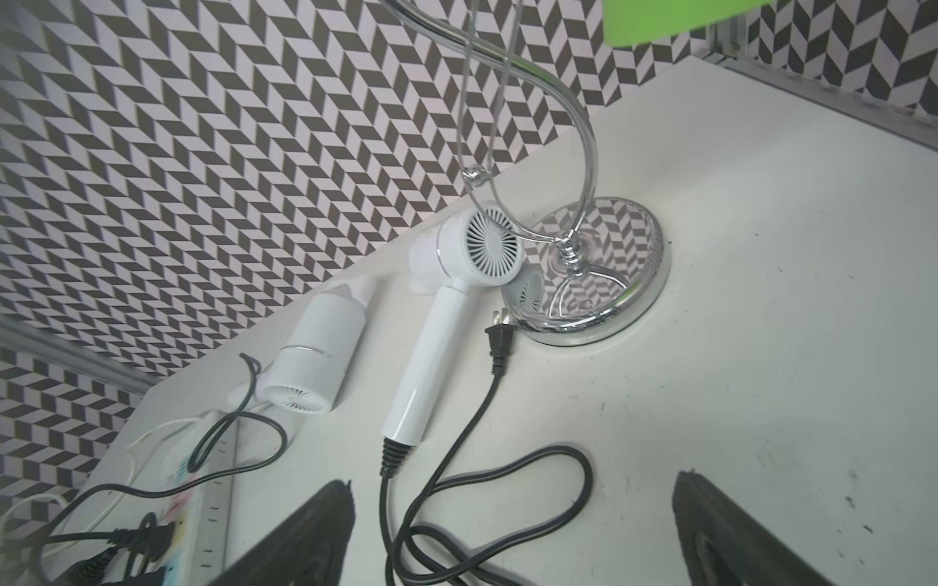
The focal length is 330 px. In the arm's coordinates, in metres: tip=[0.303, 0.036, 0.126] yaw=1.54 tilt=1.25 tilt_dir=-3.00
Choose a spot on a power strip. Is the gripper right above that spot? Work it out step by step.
Power strip: pixel (193, 560)
Going straight down, the gripper lands at: (597, 553)
Error right in the picture ≈ -0.333 m
Error up in the picture ≈ 0.008 m, ignoring height (the point only appears below the landing spot because of the viewpoint)
Picture right, in the arm's axes = (cos(yaw), sin(yaw)) = (cos(1.54), sin(1.54)) = (0.031, 1.000)
Picture up, in the arm's axes = (-sin(yaw), cos(yaw)) = (-1.000, 0.031)
Move = error right · picture right + error up · picture up = -0.333 · (0.031, 1.000) + 0.008 · (-1.000, 0.031) = (-0.018, -0.333) m
Target = tip + move = (0.303, 0.036) + (-0.018, -0.333) = (0.285, -0.297) m
Distance to move = √((-0.018)² + (-0.333)²) = 0.333 m
Lined up (within 0.02 m)? 0.333 ≥ 0.02, so no
